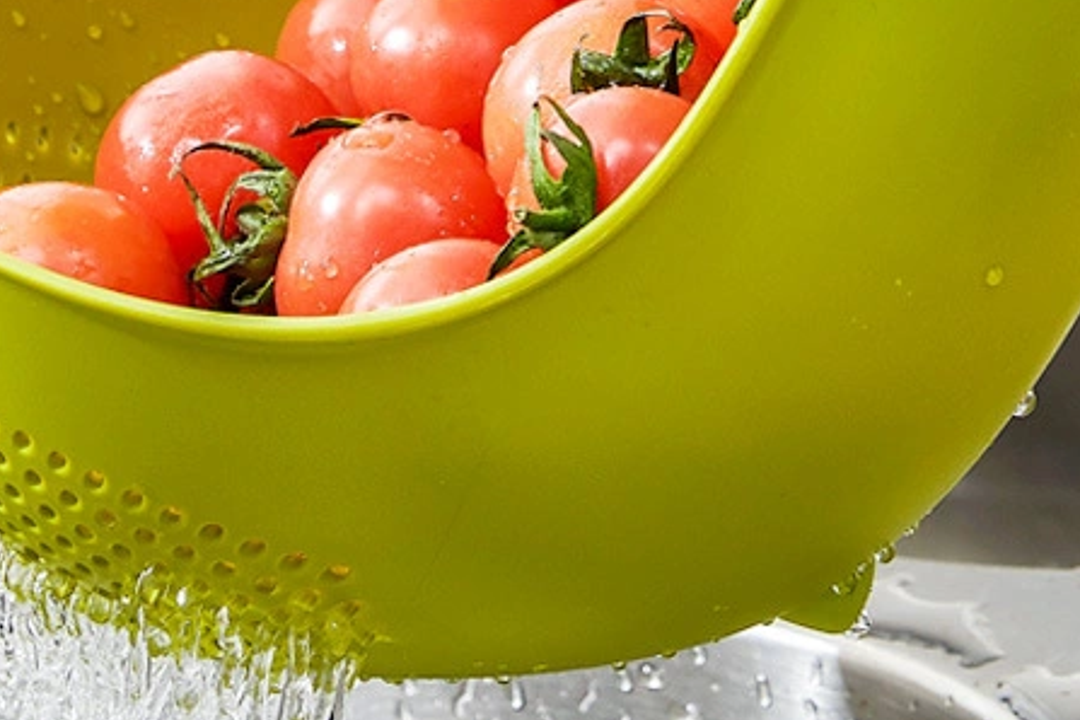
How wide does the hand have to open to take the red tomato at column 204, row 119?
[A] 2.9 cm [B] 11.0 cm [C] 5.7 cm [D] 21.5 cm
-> A
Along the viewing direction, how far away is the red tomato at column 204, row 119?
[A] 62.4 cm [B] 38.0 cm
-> A
